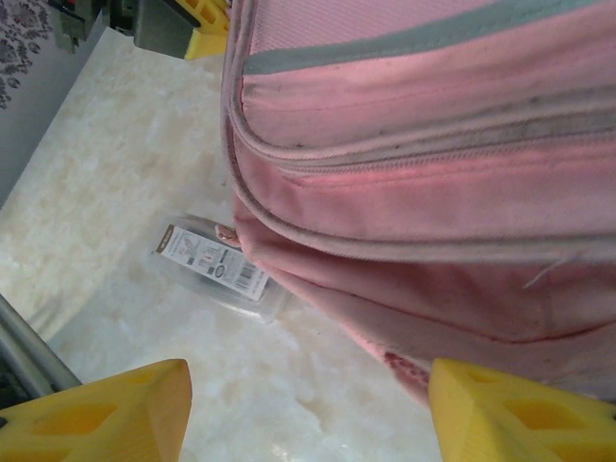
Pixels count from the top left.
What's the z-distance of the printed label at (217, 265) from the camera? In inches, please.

Looks like 10.0 inches.

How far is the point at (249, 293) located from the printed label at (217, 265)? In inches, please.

Around 1.4 inches.

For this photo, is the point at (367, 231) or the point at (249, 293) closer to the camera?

Should be the point at (367, 231).

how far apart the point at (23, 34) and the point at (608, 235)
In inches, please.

About 27.6 inches, straight-line.

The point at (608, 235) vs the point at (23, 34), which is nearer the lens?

The point at (608, 235).

